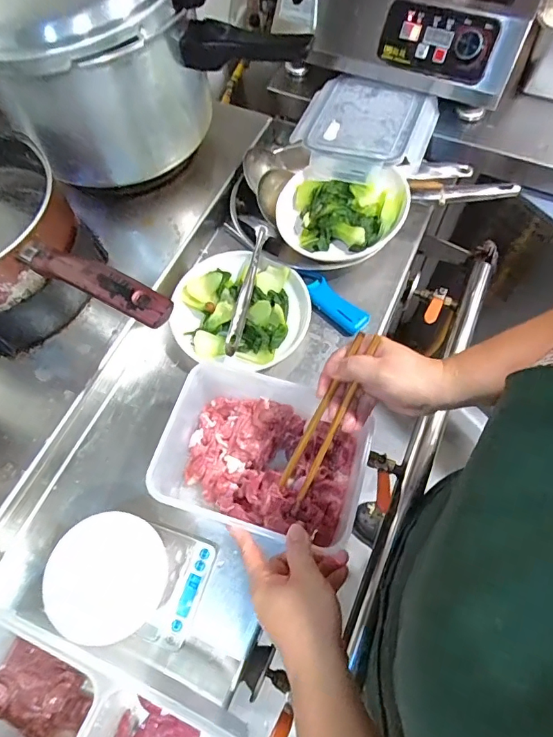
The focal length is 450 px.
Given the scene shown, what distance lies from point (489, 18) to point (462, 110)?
4.40 inches

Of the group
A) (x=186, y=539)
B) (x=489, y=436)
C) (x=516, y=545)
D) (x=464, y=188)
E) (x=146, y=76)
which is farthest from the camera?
(x=464, y=188)

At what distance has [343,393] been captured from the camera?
43.7 centimetres

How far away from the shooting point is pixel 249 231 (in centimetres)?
63.8

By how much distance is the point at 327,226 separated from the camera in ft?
2.077

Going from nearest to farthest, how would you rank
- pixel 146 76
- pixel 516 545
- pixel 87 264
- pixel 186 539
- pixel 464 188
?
pixel 516 545 → pixel 87 264 → pixel 186 539 → pixel 146 76 → pixel 464 188

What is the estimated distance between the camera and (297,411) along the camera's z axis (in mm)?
536

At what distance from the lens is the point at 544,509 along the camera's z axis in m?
0.192

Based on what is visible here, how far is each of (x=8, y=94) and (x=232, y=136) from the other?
0.297 metres

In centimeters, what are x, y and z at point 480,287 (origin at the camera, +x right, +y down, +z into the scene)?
(34.0, -13.4, 75.0)

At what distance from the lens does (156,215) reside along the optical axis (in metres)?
0.698

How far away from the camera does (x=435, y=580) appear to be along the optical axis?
0.681 ft

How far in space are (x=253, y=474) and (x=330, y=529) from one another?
0.102m

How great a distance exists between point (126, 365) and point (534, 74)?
29.55 inches

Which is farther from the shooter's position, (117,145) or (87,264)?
(117,145)

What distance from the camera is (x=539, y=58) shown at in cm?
66.9

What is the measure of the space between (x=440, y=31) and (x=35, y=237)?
0.611 metres

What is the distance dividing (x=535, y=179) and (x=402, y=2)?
12.71 inches

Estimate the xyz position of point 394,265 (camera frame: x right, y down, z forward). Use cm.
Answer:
(18.1, -15.7, 69.1)

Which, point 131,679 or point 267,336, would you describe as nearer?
point 131,679

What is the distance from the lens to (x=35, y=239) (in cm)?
47.8

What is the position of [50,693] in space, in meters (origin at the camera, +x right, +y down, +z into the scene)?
(-0.219, 0.316, 0.437)
